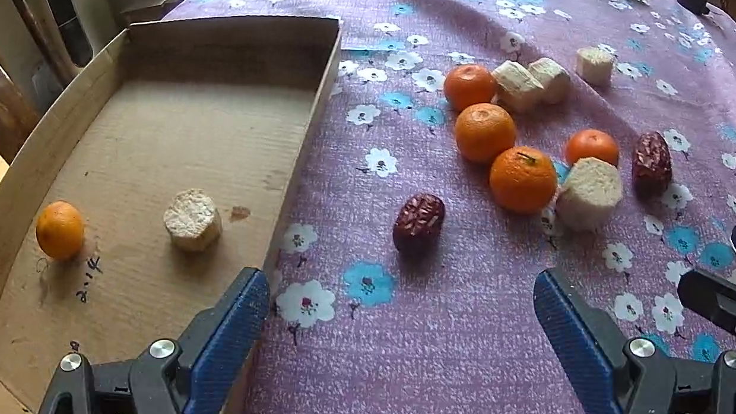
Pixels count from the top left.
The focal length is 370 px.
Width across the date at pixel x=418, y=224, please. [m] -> 0.022 m.
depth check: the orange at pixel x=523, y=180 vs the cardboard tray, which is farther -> The cardboard tray.
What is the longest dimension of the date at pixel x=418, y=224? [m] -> 0.031 m.
